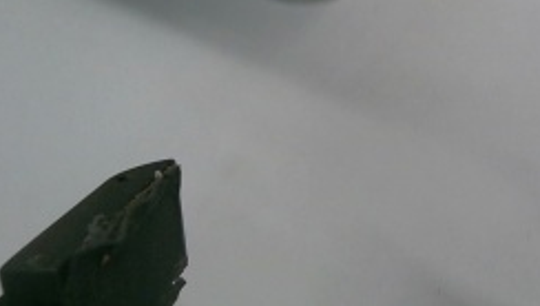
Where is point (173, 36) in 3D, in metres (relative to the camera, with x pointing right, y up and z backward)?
(-0.037, 0.046, -0.197)

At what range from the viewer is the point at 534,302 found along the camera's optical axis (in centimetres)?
12.1

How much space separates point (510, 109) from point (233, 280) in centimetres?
10.7

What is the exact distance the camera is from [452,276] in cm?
12.8

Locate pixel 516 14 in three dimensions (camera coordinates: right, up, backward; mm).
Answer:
(99, 56, -181)

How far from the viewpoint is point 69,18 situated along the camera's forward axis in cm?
21.1

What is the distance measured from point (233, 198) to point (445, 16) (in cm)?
11.2

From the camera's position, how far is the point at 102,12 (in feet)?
0.692

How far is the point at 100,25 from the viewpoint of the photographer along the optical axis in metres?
0.206

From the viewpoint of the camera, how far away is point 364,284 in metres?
0.131

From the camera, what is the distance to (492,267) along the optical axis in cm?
12.8

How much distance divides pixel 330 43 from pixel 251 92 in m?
0.037

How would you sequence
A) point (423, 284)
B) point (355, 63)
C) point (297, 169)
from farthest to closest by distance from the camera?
1. point (355, 63)
2. point (297, 169)
3. point (423, 284)

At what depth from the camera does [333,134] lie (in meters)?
0.161

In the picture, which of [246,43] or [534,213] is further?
[246,43]

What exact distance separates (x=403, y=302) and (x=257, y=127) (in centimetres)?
7.5

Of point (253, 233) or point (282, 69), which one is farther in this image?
point (282, 69)

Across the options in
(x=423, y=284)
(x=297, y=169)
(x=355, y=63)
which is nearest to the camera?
(x=423, y=284)

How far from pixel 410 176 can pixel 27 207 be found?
0.119 m

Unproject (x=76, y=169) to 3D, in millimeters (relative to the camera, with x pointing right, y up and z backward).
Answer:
(-61, -5, -167)

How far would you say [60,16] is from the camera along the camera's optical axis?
0.696ft

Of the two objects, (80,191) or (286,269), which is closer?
(286,269)
